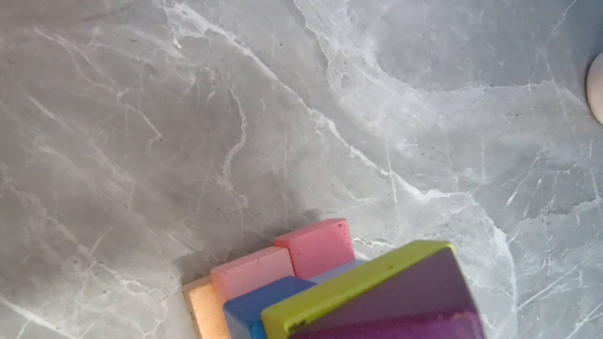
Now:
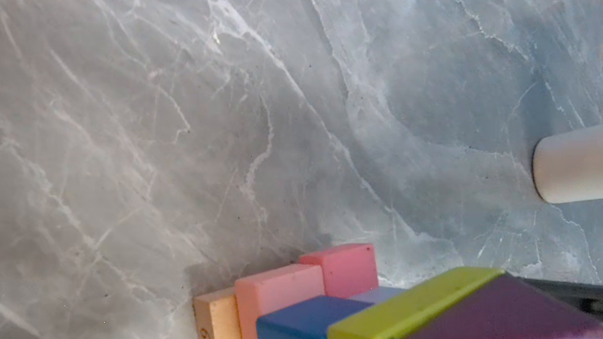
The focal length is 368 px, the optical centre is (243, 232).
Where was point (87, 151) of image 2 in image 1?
[71, 175]
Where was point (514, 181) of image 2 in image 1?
[558, 111]
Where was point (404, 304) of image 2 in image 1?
[329, 288]
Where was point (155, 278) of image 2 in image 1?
[145, 273]
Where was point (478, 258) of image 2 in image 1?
[508, 206]
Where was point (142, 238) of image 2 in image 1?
[129, 241]
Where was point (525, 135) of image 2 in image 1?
[574, 54]
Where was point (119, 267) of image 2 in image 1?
[112, 268]
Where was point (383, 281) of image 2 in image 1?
[383, 246]
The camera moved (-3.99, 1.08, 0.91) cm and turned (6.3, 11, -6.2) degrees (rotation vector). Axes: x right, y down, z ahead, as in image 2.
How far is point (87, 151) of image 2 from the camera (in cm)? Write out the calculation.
Match in image 1: (71, 175)
Lens distortion: small
Without the rotation = (71, 175) rotated by (-6.3, -11, 6.2) degrees = (-15, 188)
Disparity in x = -15 - 87 = -102 px
Pixels from centre = -15 - 243 = -258 px
Depth = (focal length * move right - pixels from centre * move ahead) / disparity = (368 * (-3.99) - (-258) * 0.91) / (-102) = (-1468.32 - (-234.78)) / (-102) = -1233.54 / (-102) = 12.1 cm
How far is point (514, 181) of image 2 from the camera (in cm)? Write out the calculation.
Match in image 1: (558, 111)
Lens distortion: small, but non-square pixels can throw off triangulation
Estimated depth ≈ 27.4 cm
